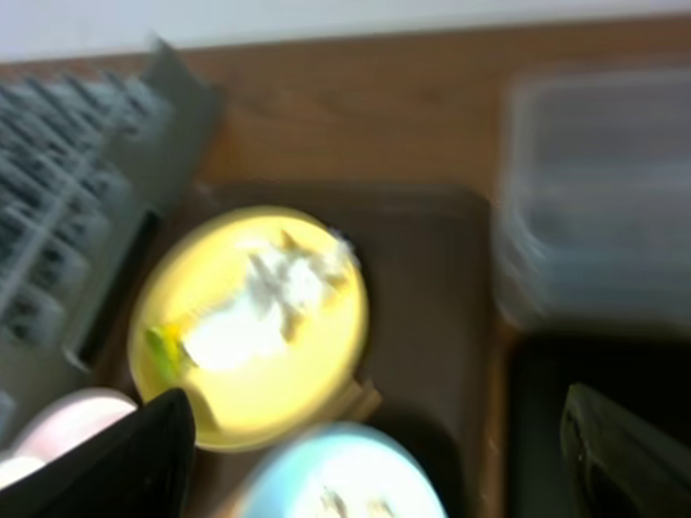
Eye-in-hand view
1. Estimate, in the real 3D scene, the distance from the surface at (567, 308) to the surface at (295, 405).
About 0.20 meters
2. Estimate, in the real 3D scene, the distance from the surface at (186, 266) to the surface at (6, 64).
About 0.56 meters
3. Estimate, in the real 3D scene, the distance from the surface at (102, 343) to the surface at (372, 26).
About 0.43 meters
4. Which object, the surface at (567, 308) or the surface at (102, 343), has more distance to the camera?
The surface at (102, 343)
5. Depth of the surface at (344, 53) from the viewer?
About 0.52 meters
